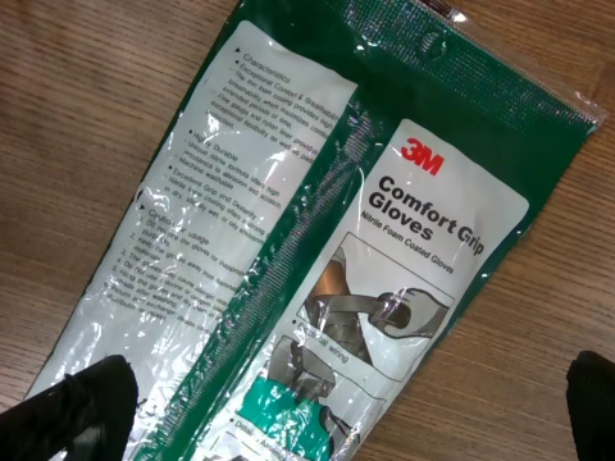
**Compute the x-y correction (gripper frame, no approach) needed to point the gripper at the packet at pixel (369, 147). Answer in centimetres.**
right by 0.7, up by 3.2

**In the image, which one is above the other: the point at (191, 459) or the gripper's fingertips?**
the gripper's fingertips

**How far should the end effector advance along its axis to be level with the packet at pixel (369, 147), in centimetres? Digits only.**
8.1

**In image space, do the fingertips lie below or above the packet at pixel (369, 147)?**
below

